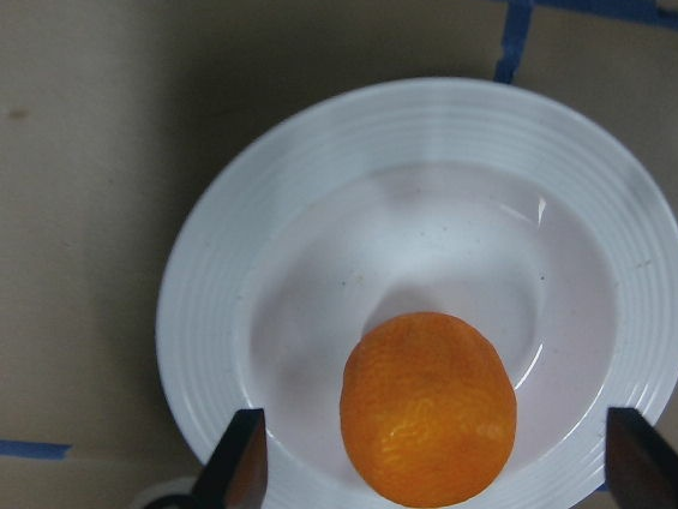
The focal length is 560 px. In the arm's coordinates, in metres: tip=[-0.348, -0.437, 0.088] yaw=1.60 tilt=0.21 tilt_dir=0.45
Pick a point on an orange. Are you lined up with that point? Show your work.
Orange: pixel (427, 407)
Going straight down, the gripper lands at: (396, 285)
Gap right in the picture ~ 0.004 m
Gap up in the picture ~ -0.019 m
Picture right, in the arm's axes = (cos(yaw), sin(yaw)) = (cos(1.60), sin(1.60)) = (-0.029, 1.000)
Picture up, in the arm's axes = (-sin(yaw), cos(yaw)) = (-1.000, -0.029)
Move = gap right * picture right + gap up * picture up = 0.004 * (-0.029, 1.000) + (-0.019) * (-1.000, -0.029) = (0.019, 0.005) m
New position = tip + move = (-0.348, -0.437) + (0.019, 0.005) = (-0.329, -0.432) m
Distance to move = sqrt(0.019**2 + 0.005**2) = 0.01965 m
Lined up (within 0.02 m)? 0.01965 < 0.02, so yes
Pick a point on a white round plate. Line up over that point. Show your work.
White round plate: pixel (468, 199)
Going straight down, the gripper lands at: (396, 285)
Gap right in the picture ~ 0.030 m
Gap up in the picture ~ 0.041 m
Picture right, in the arm's axes = (cos(yaw), sin(yaw)) = (cos(1.60), sin(1.60)) = (-0.029, 1.000)
Picture up, in the arm's axes = (-sin(yaw), cos(yaw)) = (-1.000, -0.029)
Move = gap right * picture right + gap up * picture up = 0.030 * (-0.029, 1.000) + 0.041 * (-1.000, -0.029) = (-0.042, 0.029) m
New position = tip + move = (-0.348, -0.437) + (-0.042, 0.029) = (-0.390, -0.408) m
Distance to move = sqrt((-0.042)**2 + 0.029**2) = 0.051 m
Lined up already (within 0.02 m)? 0.051 >= 0.02, so no
